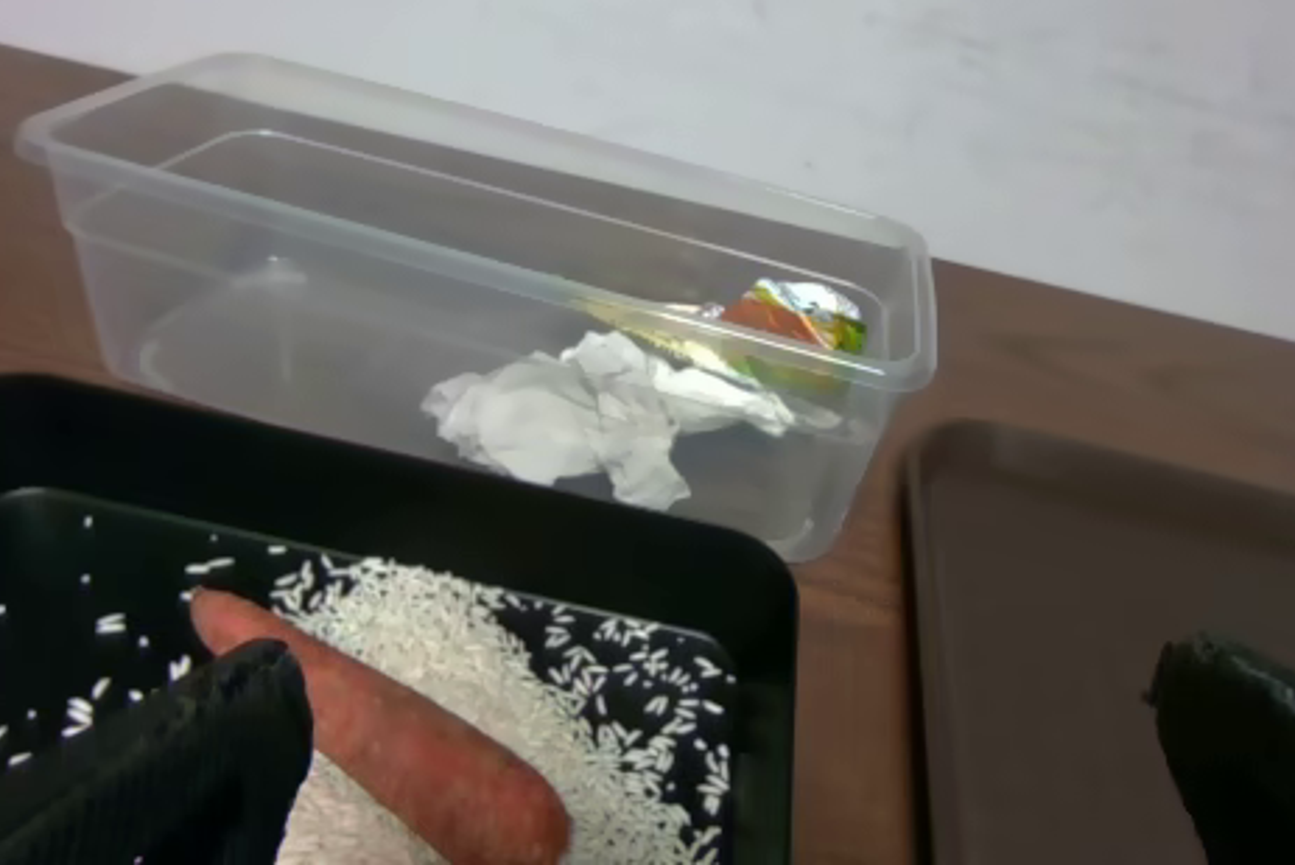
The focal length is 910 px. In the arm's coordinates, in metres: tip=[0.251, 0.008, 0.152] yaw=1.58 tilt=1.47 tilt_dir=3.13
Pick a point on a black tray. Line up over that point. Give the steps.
Black tray: pixel (15, 457)
Where the gripper would land: below the image
Error right in the image: about -0.201 m
Error up in the image: about 0.166 m
Image right, in the arm's axes = (cos(yaw), sin(yaw)) = (cos(1.58), sin(1.58)) = (-0.009, 1.000)
Image up, in the arm's axes = (-sin(yaw), cos(yaw)) = (-1.000, -0.009)
Move = error right * image right + error up * image up = -0.201 * (-0.009, 1.000) + 0.166 * (-1.000, -0.009) = (-0.164, -0.202) m
New position = tip + move = (0.251, 0.008) + (-0.164, -0.202) = (0.087, -0.194) m
Distance to move = sqrt((-0.164)^2 + (-0.202)^2) = 0.260 m
Lined up before moving (within 0.02 m)? 0.260 >= 0.02, so no
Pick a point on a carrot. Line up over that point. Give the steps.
Carrot: pixel (457, 785)
Where the gripper would land: below the image
Error right in the image: about -0.035 m
Error up in the image: about 0.068 m
Image right, in the arm's axes = (cos(yaw), sin(yaw)) = (cos(1.58), sin(1.58)) = (-0.009, 1.000)
Image up, in the arm's axes = (-sin(yaw), cos(yaw)) = (-1.000, -0.009)
Move = error right * image right + error up * image up = -0.035 * (-0.009, 1.000) + 0.068 * (-1.000, -0.009) = (-0.068, -0.036) m
New position = tip + move = (0.251, 0.008) + (-0.068, -0.036) = (0.183, -0.028) m
Distance to move = sqrt((-0.068)^2 + (-0.036)^2) = 0.077 m
Lined up before moving (within 0.02 m)? 0.077 >= 0.02, so no
